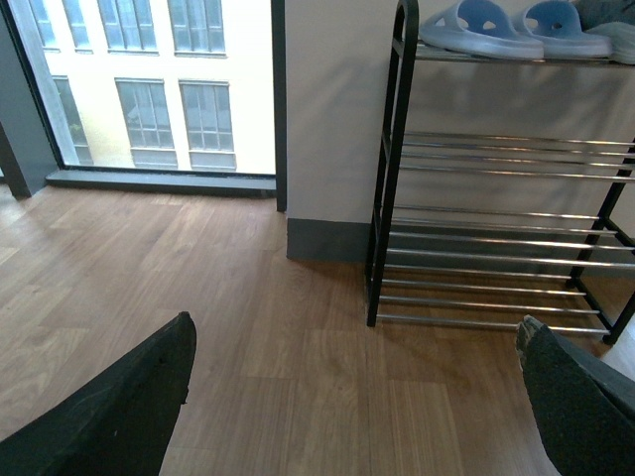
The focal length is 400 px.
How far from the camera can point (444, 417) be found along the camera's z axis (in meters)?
0.635

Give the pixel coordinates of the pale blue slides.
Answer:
(484, 41)

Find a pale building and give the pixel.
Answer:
[239,119]

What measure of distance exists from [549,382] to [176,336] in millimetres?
82

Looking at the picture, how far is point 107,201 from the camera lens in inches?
49.42

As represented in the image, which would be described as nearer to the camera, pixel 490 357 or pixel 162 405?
pixel 162 405

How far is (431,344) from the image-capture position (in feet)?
2.484

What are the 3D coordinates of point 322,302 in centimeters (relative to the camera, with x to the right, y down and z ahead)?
(1.2, 13.1, 85.9)

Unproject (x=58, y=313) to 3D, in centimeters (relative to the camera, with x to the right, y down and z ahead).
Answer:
(-55.3, 15.2, 83.8)

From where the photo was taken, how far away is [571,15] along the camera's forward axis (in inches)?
21.81

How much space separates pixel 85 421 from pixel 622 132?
918 mm

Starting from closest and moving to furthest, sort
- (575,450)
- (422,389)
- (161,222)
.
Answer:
1. (575,450)
2. (422,389)
3. (161,222)

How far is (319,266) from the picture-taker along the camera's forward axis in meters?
0.973

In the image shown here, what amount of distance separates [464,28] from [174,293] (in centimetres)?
75.6

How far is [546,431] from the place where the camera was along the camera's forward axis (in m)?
0.086

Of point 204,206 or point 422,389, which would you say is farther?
point 204,206

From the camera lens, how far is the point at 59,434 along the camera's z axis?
0.202 feet

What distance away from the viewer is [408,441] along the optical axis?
60.3cm
